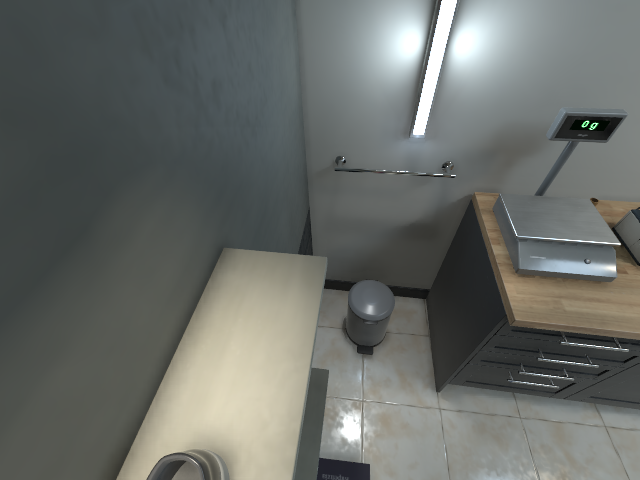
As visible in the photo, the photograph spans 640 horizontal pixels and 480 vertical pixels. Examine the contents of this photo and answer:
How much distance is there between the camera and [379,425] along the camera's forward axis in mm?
1517

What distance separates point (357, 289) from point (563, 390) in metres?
1.029

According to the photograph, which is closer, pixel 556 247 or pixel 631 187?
pixel 556 247

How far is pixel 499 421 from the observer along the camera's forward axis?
1514mm

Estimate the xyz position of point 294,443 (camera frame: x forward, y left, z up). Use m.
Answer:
(0.352, 0.030, -0.240)

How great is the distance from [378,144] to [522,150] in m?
0.555

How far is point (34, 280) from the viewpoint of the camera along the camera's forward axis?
0.757 ft

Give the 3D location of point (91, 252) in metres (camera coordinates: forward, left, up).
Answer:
(0.279, 0.214, -0.012)

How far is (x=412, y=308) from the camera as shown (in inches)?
76.84

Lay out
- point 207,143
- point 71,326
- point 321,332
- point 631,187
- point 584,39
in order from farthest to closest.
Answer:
point 321,332, point 631,187, point 584,39, point 207,143, point 71,326

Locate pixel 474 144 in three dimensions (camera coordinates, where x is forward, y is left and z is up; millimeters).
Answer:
(1173, -607, 375)

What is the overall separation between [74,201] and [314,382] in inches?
34.29

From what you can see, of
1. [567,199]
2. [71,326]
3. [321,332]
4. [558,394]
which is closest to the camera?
[71,326]

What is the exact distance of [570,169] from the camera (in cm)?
119.4

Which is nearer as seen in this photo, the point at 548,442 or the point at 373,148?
the point at 373,148

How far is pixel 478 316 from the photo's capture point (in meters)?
1.170

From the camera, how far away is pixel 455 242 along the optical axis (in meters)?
1.508

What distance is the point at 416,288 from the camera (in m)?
1.936

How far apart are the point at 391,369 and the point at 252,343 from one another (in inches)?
58.35

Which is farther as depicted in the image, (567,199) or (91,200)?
(567,199)

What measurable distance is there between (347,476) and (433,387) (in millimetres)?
640

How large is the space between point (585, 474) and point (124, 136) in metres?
2.126

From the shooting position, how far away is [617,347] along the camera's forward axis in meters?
0.954
